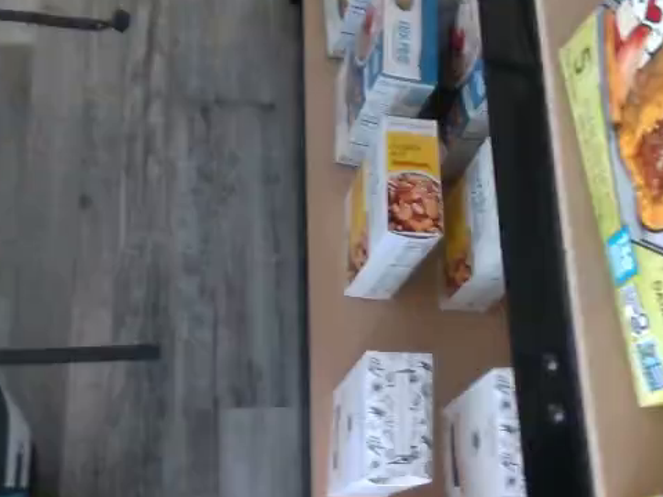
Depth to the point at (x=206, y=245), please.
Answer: about 1.063 m
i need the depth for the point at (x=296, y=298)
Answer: about 1.056 m
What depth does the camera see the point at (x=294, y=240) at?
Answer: about 1.087 m
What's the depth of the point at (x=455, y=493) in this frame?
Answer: about 0.876 m
